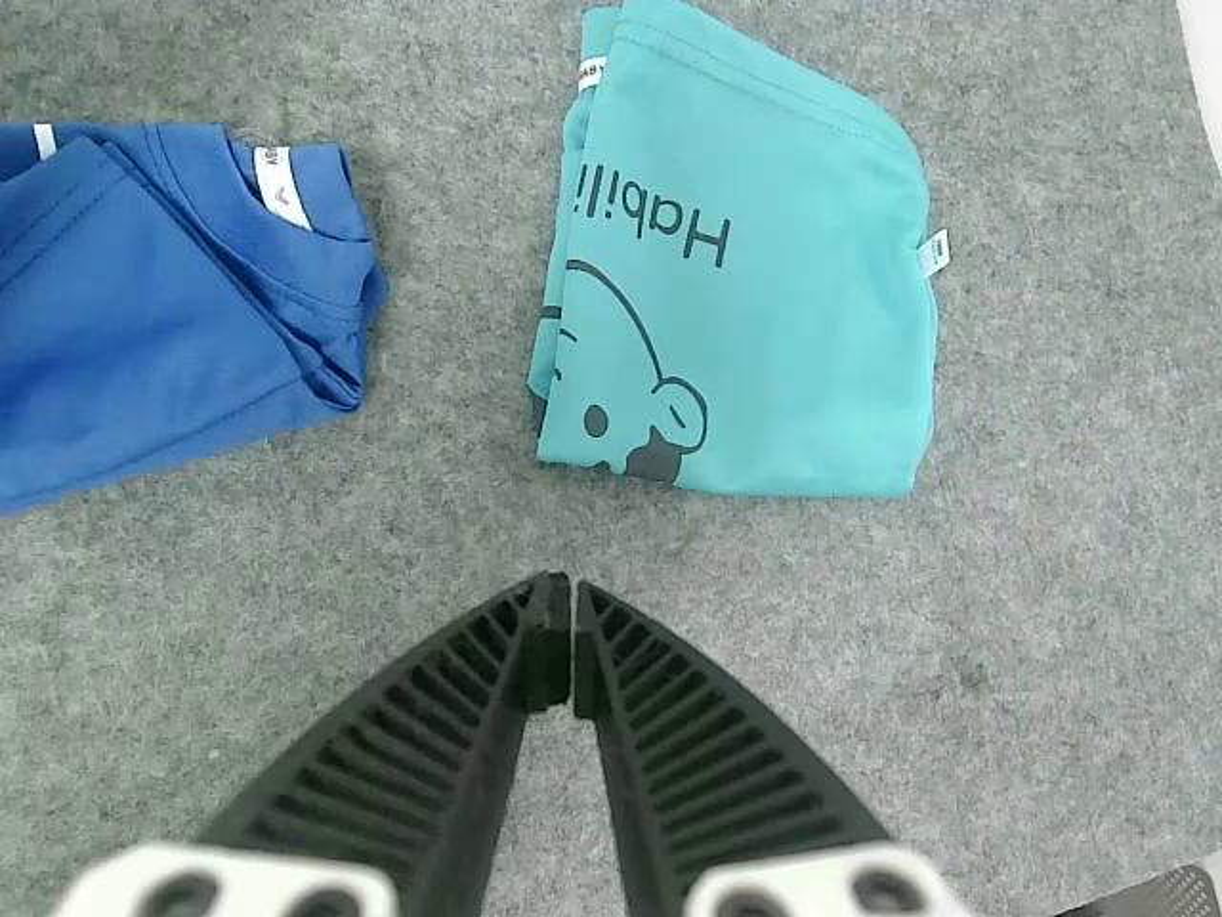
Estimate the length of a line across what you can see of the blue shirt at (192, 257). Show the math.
Actual size ≈ 10.3 cm
Edges: (192, 125), (192, 459)
Size in the image = 459 - 125 = 334 px
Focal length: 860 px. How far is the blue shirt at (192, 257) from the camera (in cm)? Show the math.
Depth = focal length * actual size / size in the image = 860 * 10.3 / 334 = 26.5 cm
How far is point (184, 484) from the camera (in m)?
0.276
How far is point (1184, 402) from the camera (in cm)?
40.5
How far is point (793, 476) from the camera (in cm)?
32.3
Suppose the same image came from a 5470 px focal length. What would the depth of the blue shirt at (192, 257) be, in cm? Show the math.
Depth = focal length * actual size / size in the image = 5470 * 10.3 / 334 = 168.7 cm
